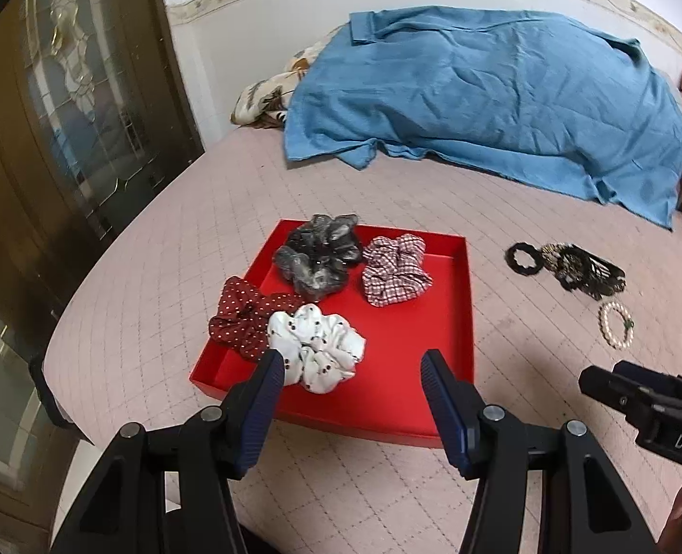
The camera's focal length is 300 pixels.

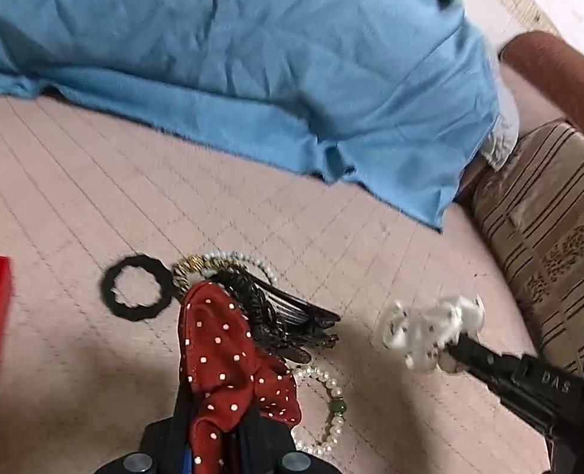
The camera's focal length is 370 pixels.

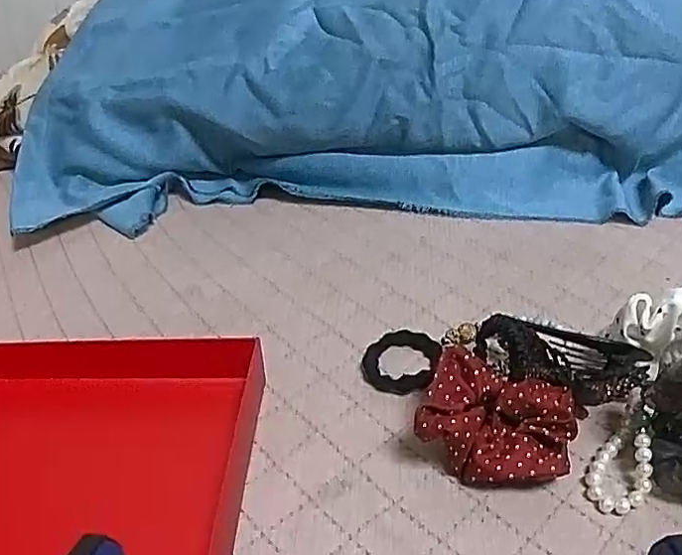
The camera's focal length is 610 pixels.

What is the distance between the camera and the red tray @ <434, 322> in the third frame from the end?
About 28.5 centimetres.
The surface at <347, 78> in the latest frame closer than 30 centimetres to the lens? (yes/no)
No.
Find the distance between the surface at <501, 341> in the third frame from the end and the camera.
About 26.4 centimetres.
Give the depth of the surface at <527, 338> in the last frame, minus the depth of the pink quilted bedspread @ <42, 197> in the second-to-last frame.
10.2 centimetres.
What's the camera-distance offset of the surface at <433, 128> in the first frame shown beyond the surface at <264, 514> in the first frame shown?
About 33.7 centimetres.
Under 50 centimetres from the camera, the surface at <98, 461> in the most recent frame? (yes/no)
Yes.
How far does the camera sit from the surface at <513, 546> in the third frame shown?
About 27.9 centimetres.
